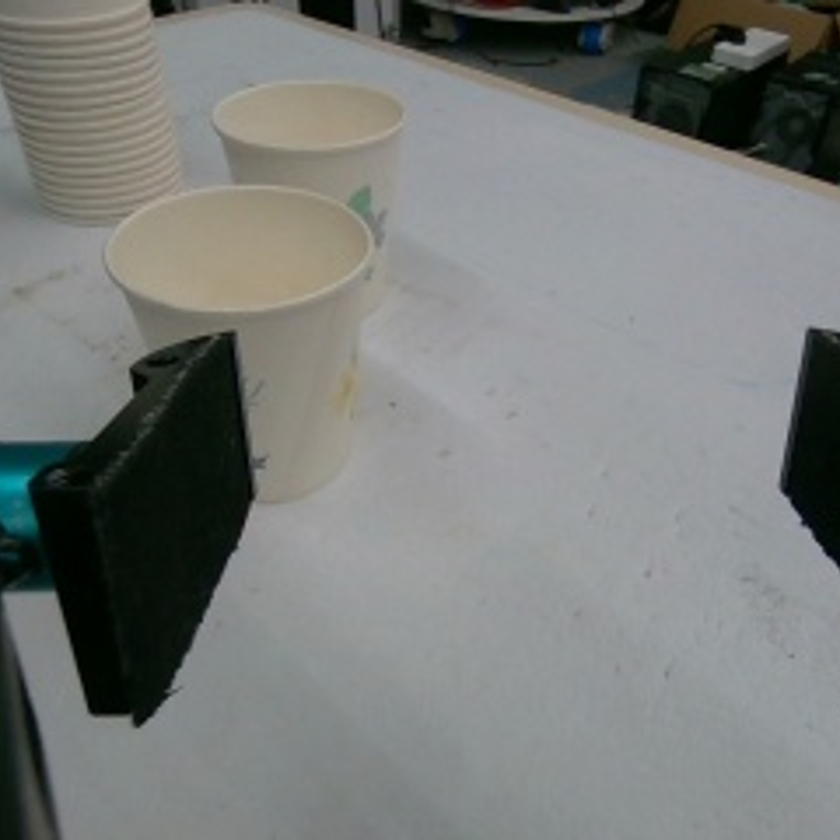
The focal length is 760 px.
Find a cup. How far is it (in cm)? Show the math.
Location: (232, 257)
Edges: (188, 194), (353, 416)
Size in pixels = sqrt((353 - 188)^2 + (416 - 194)^2) = 277 px
Physical size ≈ 8.4 cm
Distance = focal length * physical size / size in pixels = 760 * 8.4 / 277 = 23.0 cm
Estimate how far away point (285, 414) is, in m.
0.22
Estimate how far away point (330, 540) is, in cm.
23.6
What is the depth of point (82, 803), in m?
0.17
